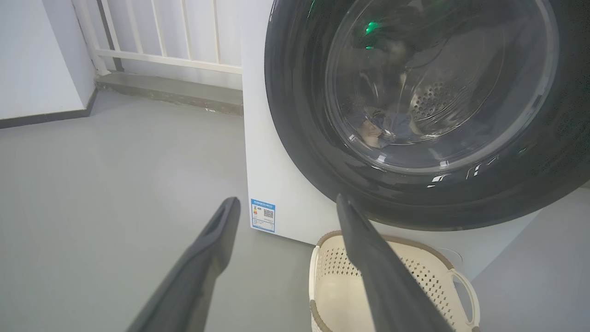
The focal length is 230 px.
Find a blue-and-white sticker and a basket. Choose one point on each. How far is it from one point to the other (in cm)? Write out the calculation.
Blue-and-white sticker: pixel (263, 215), depth: about 61.9 cm
Basket: pixel (433, 272), depth: about 49.0 cm
Difference across the image: about 40.8 cm
Depth difference = 61.9 - 49.0 = 12.9 cm
Straight-line distance = sqrt(difference across the image^2 + depth difference^2) = sqrt(40.8^2 + 12.9^2) = 42.8 cm
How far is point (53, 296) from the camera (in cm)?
47.9
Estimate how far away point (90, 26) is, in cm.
130.7
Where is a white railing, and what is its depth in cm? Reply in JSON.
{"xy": [162, 46], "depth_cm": 130.4}
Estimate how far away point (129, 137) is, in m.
1.103
